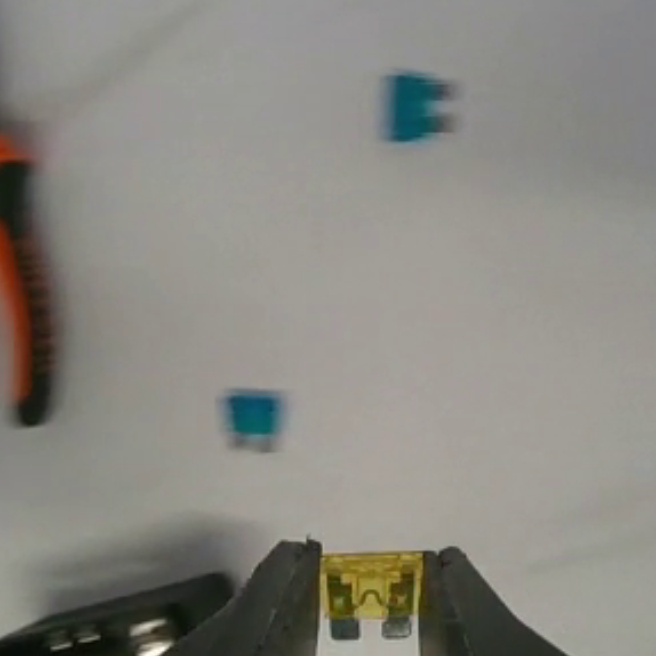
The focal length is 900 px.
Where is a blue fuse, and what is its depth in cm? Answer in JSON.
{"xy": [412, 94], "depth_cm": 26.3}
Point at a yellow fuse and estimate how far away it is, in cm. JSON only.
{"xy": [366, 586], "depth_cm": 13.8}
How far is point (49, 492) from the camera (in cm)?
32.0
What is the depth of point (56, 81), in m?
0.29
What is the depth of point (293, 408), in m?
0.29
